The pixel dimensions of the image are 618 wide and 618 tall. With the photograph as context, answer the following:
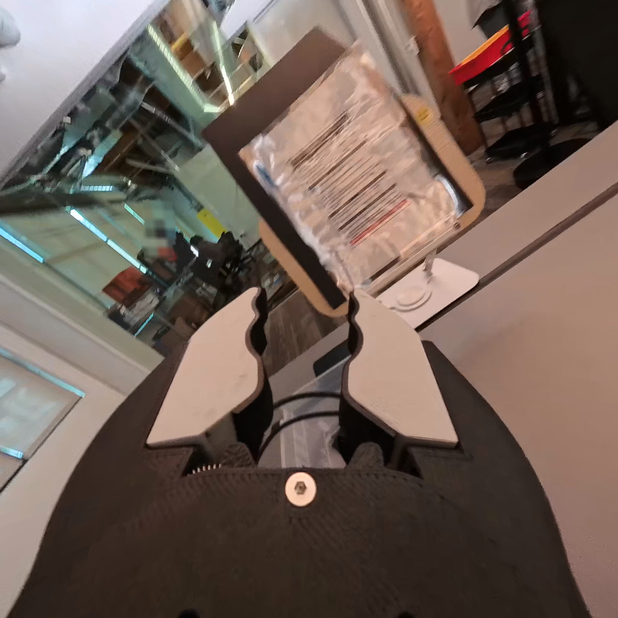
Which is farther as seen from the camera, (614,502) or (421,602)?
(614,502)

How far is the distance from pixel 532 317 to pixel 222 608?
491 mm

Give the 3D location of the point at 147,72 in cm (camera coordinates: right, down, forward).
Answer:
(-193.5, -282.5, 310.3)

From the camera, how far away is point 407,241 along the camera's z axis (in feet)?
1.43

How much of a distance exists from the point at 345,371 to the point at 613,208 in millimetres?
628

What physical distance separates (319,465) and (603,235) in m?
0.58

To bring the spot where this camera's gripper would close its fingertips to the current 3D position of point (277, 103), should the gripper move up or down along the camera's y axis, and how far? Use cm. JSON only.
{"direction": "up", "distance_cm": 33.8}

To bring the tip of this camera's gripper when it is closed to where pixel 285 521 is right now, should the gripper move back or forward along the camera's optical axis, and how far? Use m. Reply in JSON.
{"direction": "back", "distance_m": 0.098}

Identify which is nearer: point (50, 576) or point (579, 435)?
point (50, 576)

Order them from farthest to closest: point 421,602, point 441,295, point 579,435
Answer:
point 441,295 > point 579,435 > point 421,602

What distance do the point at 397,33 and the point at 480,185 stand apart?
15.324 ft

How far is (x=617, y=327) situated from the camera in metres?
0.31

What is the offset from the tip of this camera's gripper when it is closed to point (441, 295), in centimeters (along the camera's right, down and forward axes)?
(26.8, -1.8, 38.1)

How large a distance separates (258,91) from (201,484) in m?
0.60

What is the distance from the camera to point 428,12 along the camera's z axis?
2.10 m

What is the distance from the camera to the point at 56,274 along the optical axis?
3.38 meters

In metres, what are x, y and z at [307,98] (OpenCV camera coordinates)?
(-0.003, -0.327, 0.404)

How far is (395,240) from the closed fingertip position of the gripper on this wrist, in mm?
346

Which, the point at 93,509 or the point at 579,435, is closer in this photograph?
the point at 93,509

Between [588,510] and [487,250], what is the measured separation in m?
0.44

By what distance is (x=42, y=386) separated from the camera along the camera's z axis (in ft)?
8.02

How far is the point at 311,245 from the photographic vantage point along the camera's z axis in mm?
451

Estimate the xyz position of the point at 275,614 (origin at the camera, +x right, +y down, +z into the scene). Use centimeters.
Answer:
(-0.5, 4.3, 3.7)

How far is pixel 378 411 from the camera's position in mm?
68

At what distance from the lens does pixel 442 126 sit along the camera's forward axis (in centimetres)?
41.3

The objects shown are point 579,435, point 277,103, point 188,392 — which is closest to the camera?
point 188,392

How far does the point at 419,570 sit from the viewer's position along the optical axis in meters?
0.04
